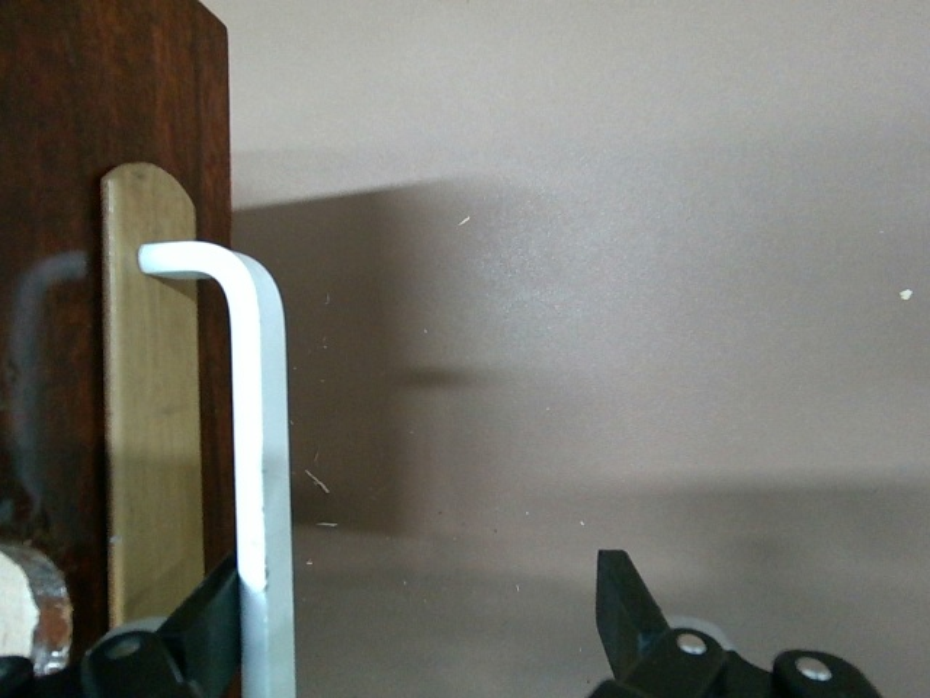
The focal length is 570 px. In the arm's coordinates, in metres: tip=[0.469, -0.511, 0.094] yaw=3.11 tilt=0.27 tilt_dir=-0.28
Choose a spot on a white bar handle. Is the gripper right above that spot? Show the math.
White bar handle: at (256, 313)
Going straight down, the gripper lands at: (504, 481)
Offset right in the picture ≈ -0.025 m
Offset up in the picture ≈ 0.073 m
Picture right, in the arm's axes = (cos(yaw), sin(yaw)) = (cos(3.11), sin(3.11)) = (-1.000, 0.032)
Picture up, in the arm's axes = (-sin(yaw), cos(yaw)) = (-0.032, -1.000)
Move = offset right * picture right + offset up * picture up = -0.025 * (-1.000, 0.032) + 0.073 * (-0.032, -1.000) = (0.023, -0.074) m
Target = tip + move = (0.469, -0.511) + (0.023, -0.074) = (0.492, -0.585) m
Length of the move = sqrt(0.023^2 + (-0.074)^2) = 0.077 m
Lined up (within 0.02 m)? 0.077 >= 0.02, so no
